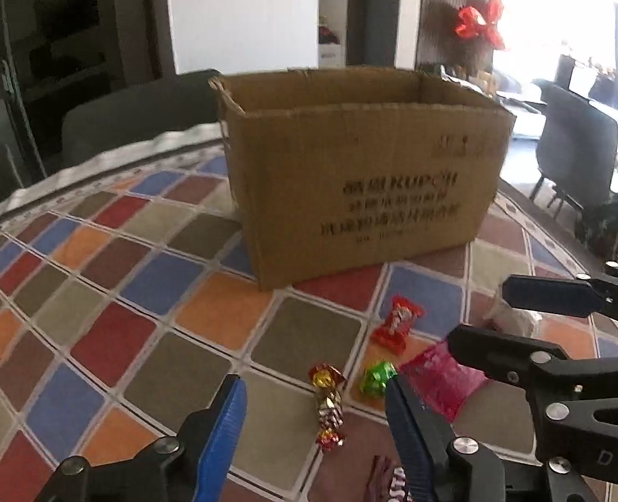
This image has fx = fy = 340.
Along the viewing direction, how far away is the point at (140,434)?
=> Approx. 180 millimeters
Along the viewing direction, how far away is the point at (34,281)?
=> Approx. 295 millimeters
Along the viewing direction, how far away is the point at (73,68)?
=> Approx. 2214 millimeters
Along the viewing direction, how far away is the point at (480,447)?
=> Approx. 64 millimeters
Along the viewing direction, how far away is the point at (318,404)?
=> Approx. 187 millimeters
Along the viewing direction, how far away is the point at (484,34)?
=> Approx. 1939 millimeters
